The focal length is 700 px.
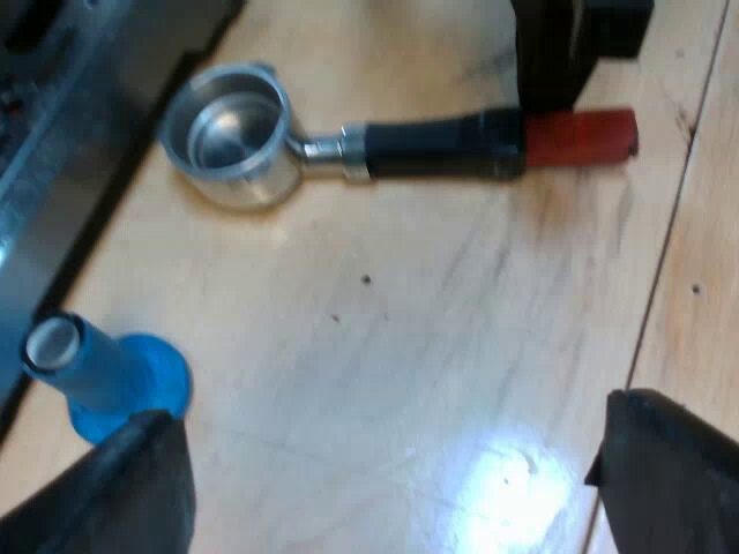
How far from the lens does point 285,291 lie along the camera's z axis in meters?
0.319

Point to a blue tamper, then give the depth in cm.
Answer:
[109, 374], 25.9 cm

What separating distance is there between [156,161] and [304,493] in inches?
7.27

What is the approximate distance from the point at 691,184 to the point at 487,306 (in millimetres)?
108

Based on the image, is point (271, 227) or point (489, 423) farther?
point (271, 227)

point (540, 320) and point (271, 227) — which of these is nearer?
point (540, 320)

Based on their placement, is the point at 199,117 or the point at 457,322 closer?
the point at 457,322

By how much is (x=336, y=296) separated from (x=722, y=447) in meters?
0.231

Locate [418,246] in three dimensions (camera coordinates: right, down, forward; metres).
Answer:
(0.018, -0.022, 0.321)

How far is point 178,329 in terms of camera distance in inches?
12.48

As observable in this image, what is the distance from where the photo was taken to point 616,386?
11.21 inches

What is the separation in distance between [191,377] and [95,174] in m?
0.100

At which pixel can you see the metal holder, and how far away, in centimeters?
(232, 135), 33.8 centimeters

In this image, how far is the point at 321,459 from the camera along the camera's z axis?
0.286 meters

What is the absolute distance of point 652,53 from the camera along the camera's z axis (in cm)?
34.9

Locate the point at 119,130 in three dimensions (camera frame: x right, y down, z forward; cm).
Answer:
(-11.8, -7.5, 32.2)

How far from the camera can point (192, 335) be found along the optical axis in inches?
12.40

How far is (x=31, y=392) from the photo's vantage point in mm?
312

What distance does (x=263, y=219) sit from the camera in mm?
336
